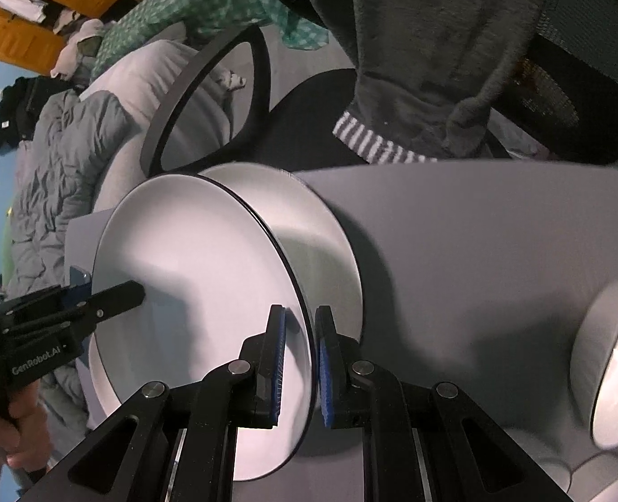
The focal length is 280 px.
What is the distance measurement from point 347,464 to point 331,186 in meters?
0.195

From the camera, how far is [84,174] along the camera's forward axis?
57.6 cm

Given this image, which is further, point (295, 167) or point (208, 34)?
point (208, 34)

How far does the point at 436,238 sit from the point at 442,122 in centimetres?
23.5

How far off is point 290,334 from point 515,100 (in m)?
0.309

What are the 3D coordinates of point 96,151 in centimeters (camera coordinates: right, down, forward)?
(-57.6, -27.2, 55.8)

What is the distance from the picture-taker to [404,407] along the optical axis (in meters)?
0.063

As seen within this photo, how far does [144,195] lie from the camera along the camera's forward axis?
13.1 centimetres

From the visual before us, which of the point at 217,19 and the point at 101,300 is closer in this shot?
the point at 101,300

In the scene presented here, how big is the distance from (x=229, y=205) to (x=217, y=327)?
7.0 centimetres

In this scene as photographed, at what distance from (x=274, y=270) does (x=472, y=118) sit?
293 millimetres

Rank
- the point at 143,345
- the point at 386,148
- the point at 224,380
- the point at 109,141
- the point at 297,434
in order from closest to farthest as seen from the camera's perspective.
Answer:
the point at 224,380 → the point at 297,434 → the point at 143,345 → the point at 386,148 → the point at 109,141

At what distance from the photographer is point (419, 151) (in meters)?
0.318

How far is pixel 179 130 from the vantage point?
754 millimetres

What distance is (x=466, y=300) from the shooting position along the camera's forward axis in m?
0.135

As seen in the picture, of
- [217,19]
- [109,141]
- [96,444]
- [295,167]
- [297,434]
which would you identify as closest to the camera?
[96,444]

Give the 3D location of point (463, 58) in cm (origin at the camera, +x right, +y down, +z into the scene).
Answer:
(15.6, -19.0, 19.5)

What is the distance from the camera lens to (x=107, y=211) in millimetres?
260

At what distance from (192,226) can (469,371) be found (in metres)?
0.177

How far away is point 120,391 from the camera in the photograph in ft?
0.462

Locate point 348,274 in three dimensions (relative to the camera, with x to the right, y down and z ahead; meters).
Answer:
(0.021, 0.012, 0.147)

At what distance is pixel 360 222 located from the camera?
0.159 meters

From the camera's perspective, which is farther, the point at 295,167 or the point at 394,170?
the point at 295,167
